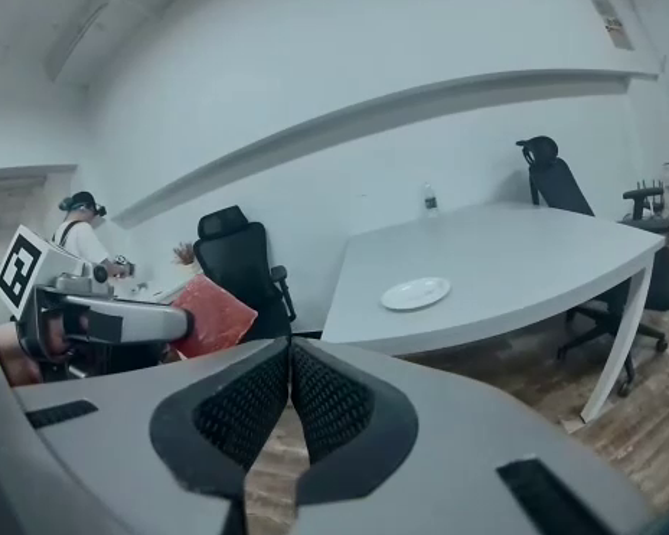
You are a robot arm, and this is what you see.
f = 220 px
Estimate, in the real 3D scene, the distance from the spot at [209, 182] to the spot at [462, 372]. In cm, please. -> Approximately 205.0 centimetres.
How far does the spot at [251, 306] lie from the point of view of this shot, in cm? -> Roughly 144.9 centimetres.
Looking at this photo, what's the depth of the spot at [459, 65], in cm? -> 85.1 centimetres or so.
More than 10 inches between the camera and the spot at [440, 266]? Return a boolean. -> true
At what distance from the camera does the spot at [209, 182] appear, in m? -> Roughly 1.367 metres.
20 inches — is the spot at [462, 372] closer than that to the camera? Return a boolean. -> false
